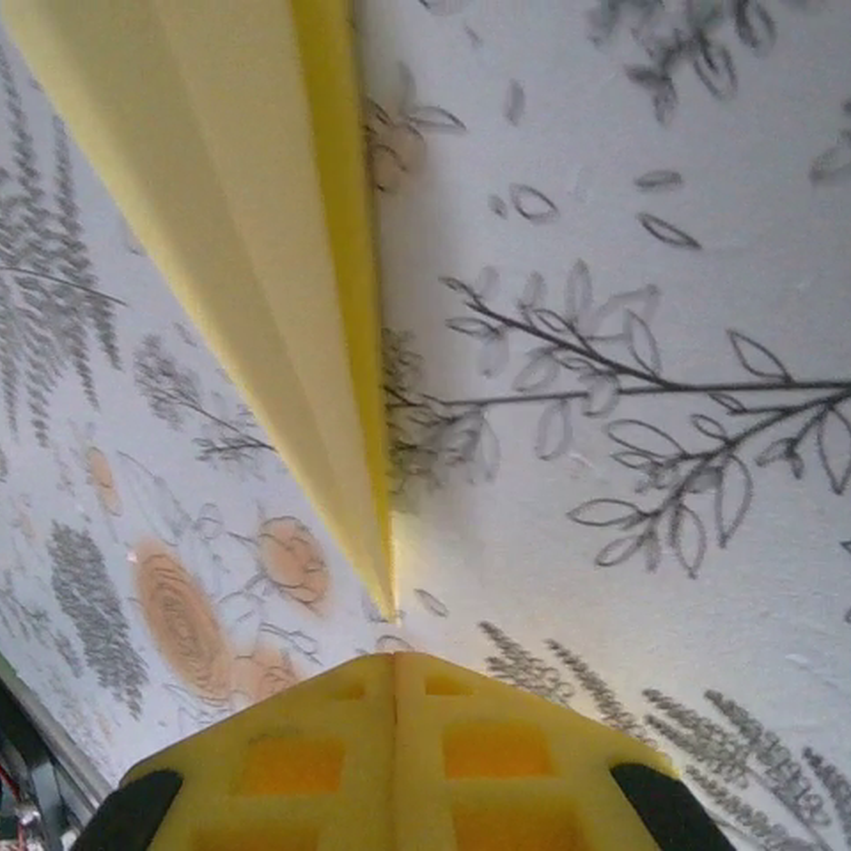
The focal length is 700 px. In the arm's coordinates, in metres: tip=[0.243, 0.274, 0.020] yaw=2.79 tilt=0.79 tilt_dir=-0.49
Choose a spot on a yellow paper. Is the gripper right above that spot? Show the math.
Yellow paper: at (181, 98)
Where the gripper would land: (440, 655)
Offset right in the image ≈ -0.022 m
Offset up in the image ≈ 0.074 m
Image right, in the arm's axes = (cos(yaw), sin(yaw)) = (cos(2.79), sin(2.79)) = (-0.939, 0.344)
Image up, in the arm's axes = (-sin(yaw), cos(yaw)) = (-0.344, -0.939)
Move = offset right × image right + offset up × image up = -0.022 × (-0.939, 0.344) + 0.074 × (-0.344, -0.939) = (-0.005, -0.077) m
New position = tip + move = (0.243, 0.274) + (-0.005, -0.077) = (0.238, 0.197) m
Length of the move = √((-0.005)² + (-0.077)²) = 0.077 m
Lined up (within 0.02 m)? 0.077 ≥ 0.02, so no
